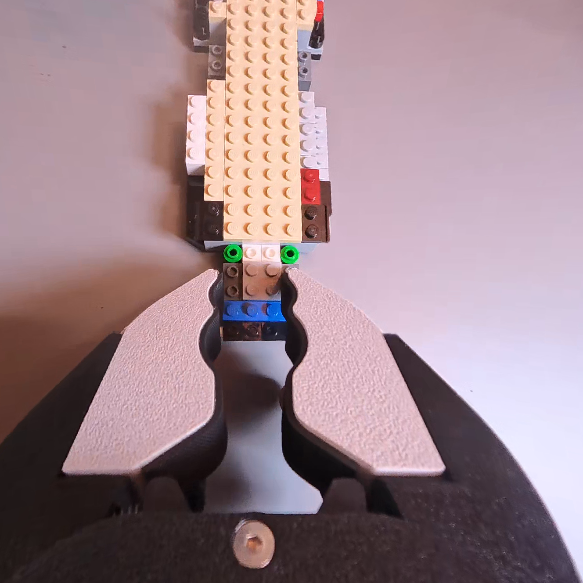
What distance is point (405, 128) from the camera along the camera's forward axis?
0.617 ft

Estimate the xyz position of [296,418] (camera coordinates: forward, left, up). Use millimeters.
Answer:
(72, -1, -26)

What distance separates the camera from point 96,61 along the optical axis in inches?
6.50

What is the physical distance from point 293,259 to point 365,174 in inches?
2.51

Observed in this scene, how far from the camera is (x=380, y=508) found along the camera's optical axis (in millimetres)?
64

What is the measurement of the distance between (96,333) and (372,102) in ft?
0.572

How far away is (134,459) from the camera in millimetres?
61

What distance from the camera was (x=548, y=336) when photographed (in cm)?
17.9

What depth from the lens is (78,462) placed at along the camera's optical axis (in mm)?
60

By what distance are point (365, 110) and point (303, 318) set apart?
135 mm

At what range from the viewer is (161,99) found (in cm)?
16.8

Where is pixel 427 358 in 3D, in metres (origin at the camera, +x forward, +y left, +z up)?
(0.167, -0.060, -0.031)

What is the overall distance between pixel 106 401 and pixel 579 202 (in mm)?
233

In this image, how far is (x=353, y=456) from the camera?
0.066m

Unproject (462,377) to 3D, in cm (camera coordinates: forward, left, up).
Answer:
(16.8, -7.5, -3.9)

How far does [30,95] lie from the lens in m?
0.156
